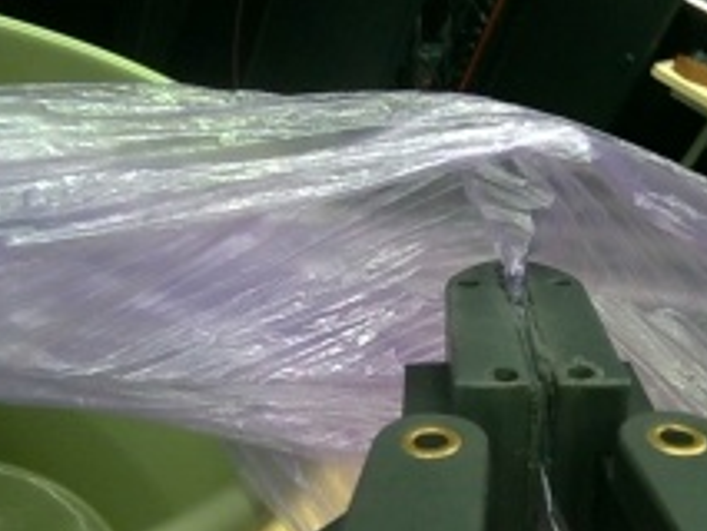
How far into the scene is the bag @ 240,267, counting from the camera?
About 116 mm from the camera.
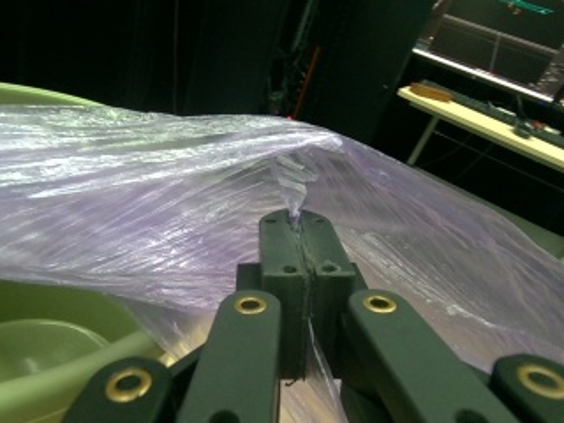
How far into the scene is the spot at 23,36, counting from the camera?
About 1129 mm from the camera.
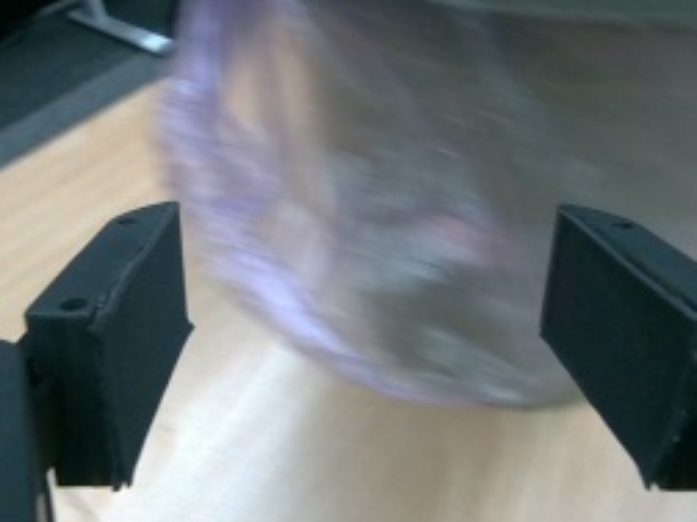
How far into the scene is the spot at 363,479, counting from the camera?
About 249 mm from the camera.
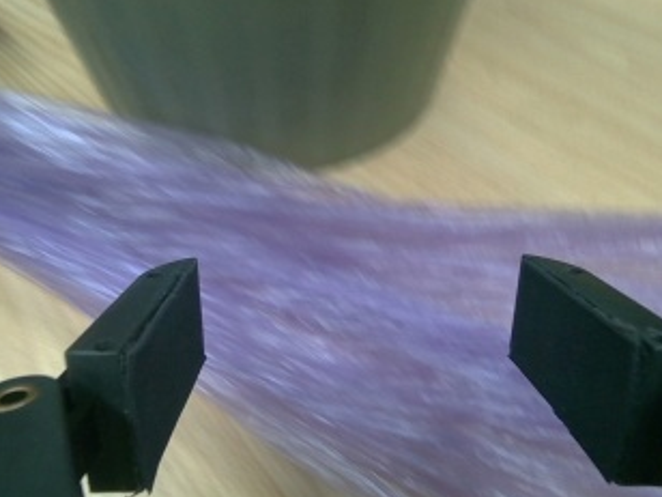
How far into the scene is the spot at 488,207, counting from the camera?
About 181 mm from the camera.
